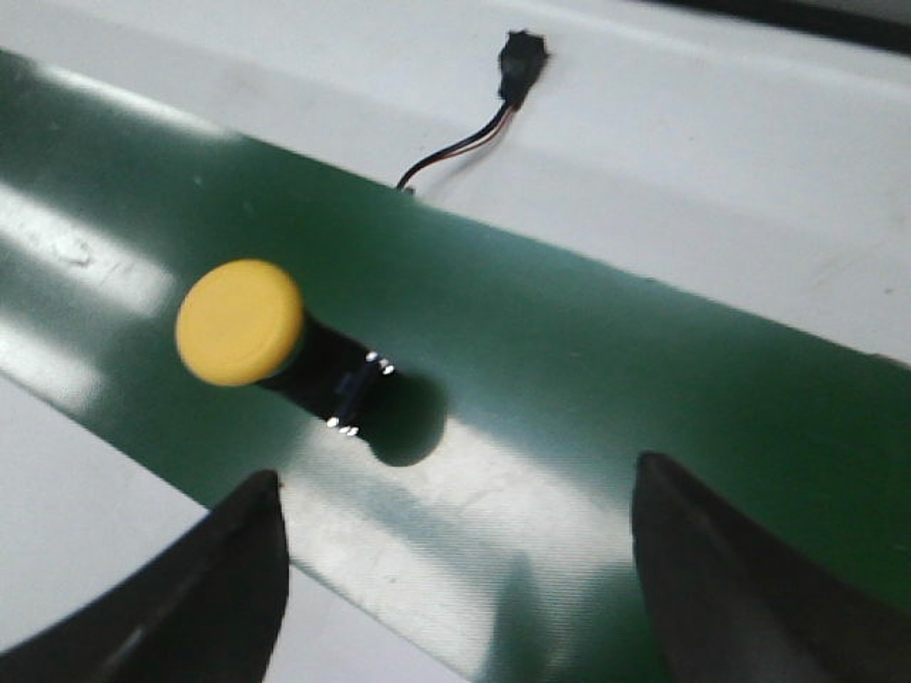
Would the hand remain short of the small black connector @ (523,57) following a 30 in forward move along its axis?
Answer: no
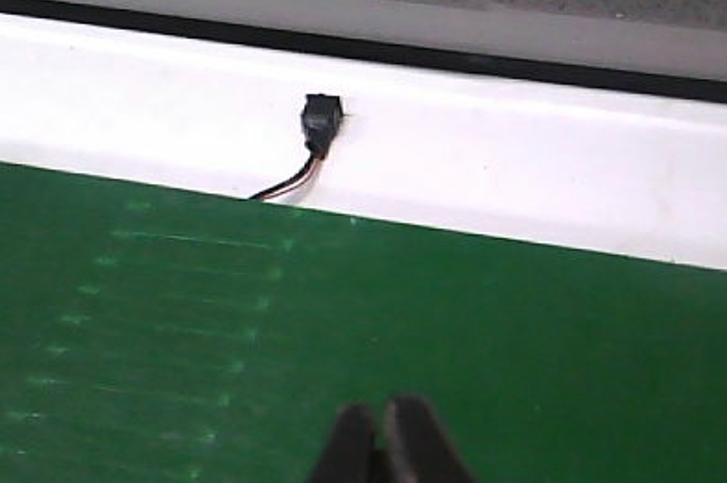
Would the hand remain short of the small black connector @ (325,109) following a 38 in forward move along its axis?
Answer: no
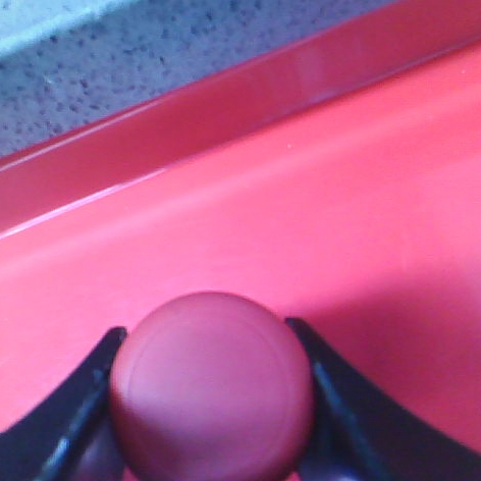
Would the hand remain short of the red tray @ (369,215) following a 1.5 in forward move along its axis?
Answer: yes
